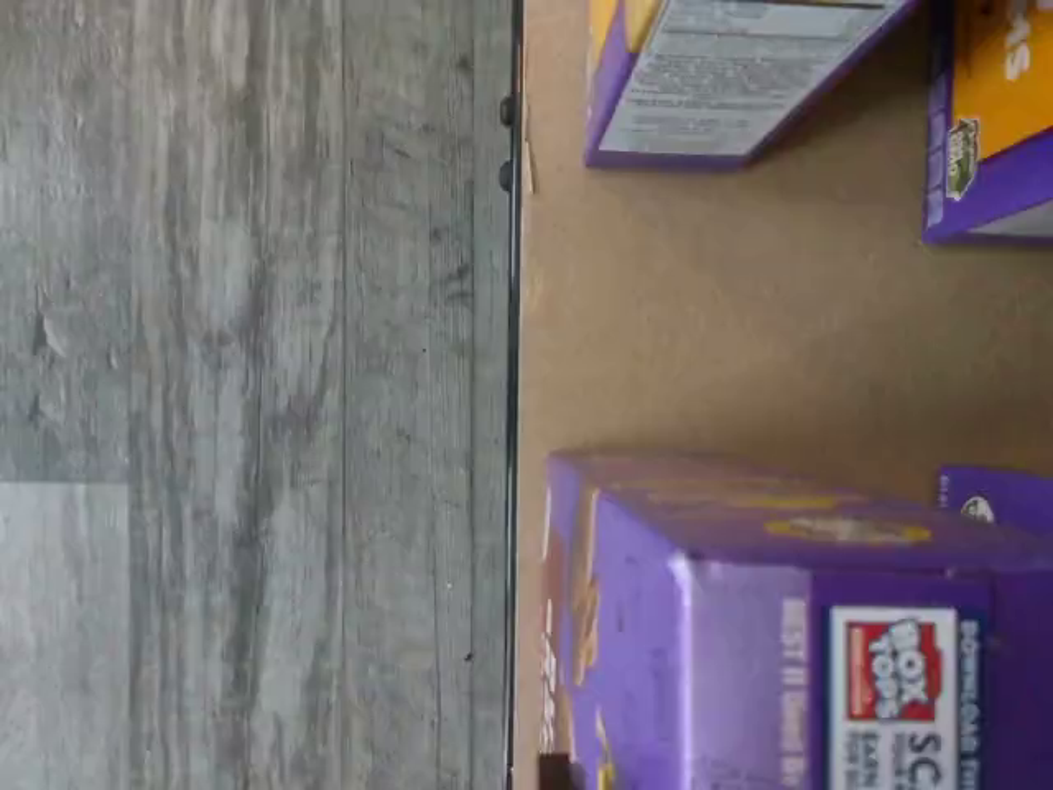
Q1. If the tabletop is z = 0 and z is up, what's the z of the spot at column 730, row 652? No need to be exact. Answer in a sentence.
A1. Relative to the tabletop, the height of the spot at column 730, row 652 is 202 millimetres.

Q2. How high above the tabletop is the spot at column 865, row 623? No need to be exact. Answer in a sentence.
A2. Relative to the tabletop, the height of the spot at column 865, row 623 is 203 millimetres.

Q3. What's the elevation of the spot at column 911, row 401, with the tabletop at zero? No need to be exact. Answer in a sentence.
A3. Measured up from the tabletop, the spot at column 911, row 401 is at 0 millimetres.

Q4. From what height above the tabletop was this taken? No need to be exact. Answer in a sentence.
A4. The camera is 300 millimetres above the tabletop.

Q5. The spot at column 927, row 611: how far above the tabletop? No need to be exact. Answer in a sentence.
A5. The spot at column 927, row 611 is 203 millimetres above the tabletop.

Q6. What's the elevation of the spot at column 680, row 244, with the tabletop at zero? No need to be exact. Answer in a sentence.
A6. Relative to the tabletop, the height of the spot at column 680, row 244 is 0 millimetres.

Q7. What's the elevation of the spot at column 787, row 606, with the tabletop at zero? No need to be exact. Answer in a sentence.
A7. Relative to the tabletop, the height of the spot at column 787, row 606 is 203 millimetres.

